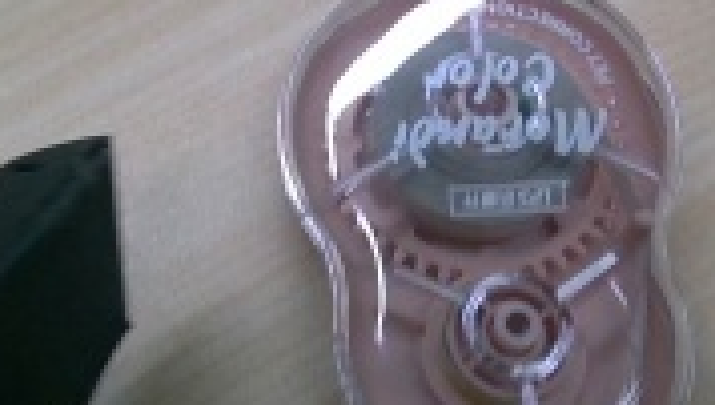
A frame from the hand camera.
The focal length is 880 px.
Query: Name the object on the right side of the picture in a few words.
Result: A pink correction tape dispenser
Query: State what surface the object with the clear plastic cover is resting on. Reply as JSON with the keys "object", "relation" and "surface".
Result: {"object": "clear-covered correction tape dispenser", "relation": "on", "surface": "light wood-grain surface"}
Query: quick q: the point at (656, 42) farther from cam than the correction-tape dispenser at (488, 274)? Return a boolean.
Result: True
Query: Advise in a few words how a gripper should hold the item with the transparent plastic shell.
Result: Grip its sides gently at the narrow waist.
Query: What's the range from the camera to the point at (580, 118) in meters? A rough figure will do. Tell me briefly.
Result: Close to 0.11 m.
